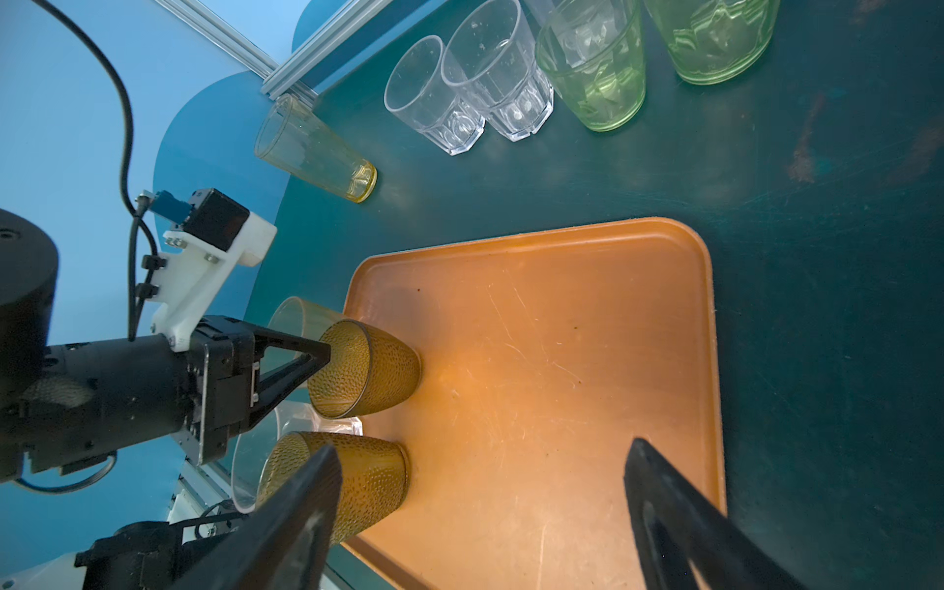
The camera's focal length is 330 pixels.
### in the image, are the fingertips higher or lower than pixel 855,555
Higher

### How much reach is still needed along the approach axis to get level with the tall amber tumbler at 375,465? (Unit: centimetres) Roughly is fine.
11 cm

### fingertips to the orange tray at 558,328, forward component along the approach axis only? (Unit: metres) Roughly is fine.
0.15 m

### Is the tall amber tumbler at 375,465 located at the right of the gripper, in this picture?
No

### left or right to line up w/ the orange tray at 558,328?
Right

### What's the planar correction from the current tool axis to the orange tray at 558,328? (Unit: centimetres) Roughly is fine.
Right 7 cm and down 6 cm

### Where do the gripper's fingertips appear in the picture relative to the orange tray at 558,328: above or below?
Below

